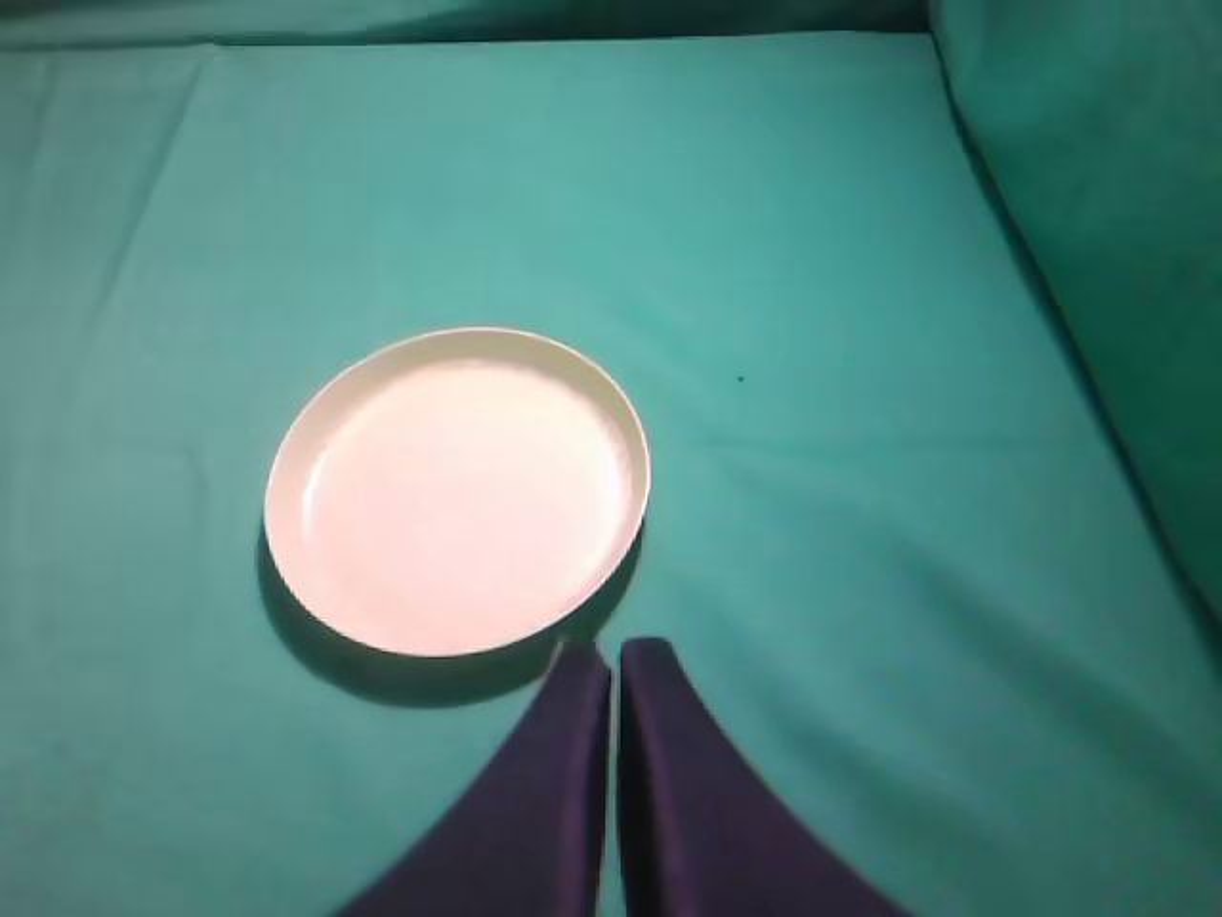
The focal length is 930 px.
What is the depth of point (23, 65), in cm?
69.6
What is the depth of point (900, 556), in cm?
44.4
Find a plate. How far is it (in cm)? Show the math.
Location: (455, 497)
Endpoints: (271, 554), (642, 430)
Apparent size = √((642 - 271)² + (554 - 430)²) = 391 px
Actual size ≈ 18.5 cm
Distance = focal length · actual size / apparent size = 930 · 18.5 / 391 = 44.0 cm
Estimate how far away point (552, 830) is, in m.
0.072
